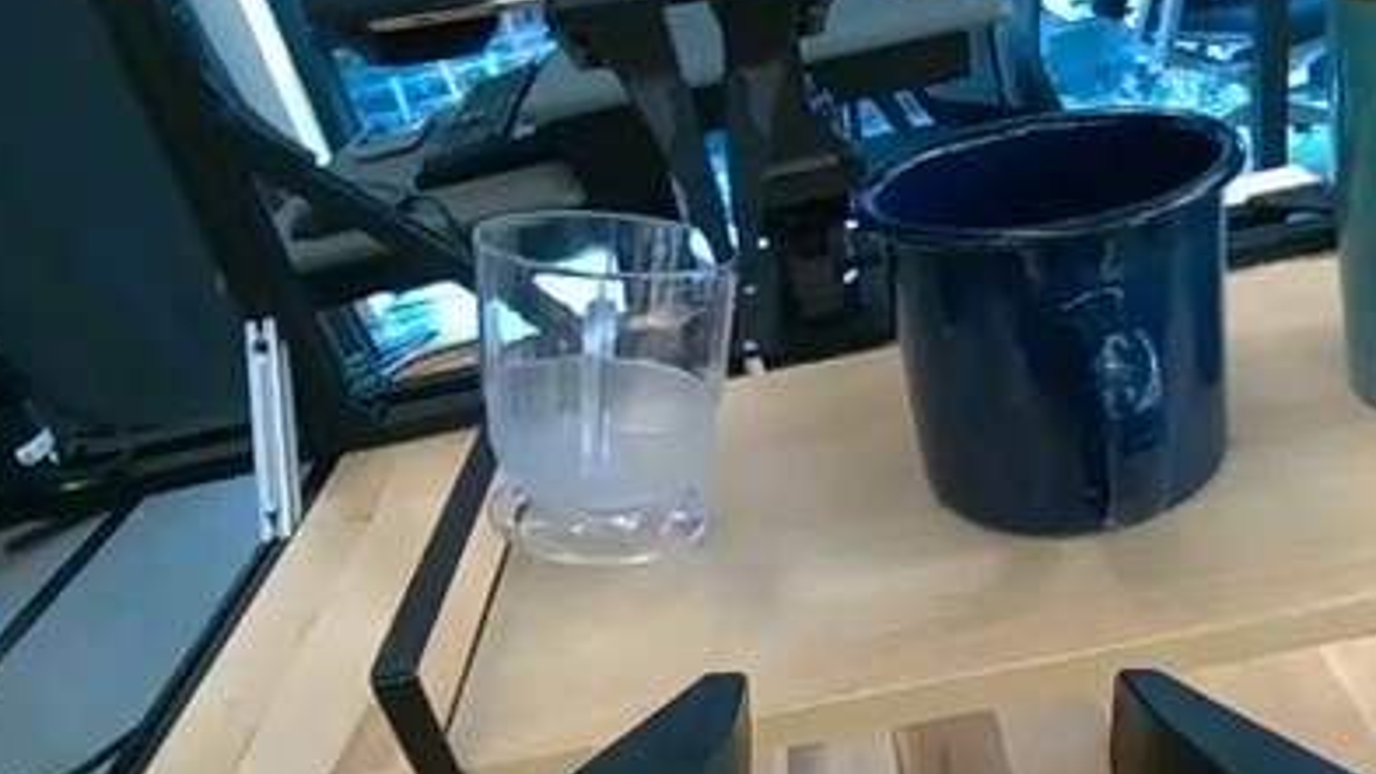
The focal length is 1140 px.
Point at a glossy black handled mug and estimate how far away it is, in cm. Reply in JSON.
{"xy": [1020, 376], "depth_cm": 28.1}
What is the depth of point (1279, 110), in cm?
309.6
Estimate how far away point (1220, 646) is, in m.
0.272
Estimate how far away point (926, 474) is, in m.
0.357
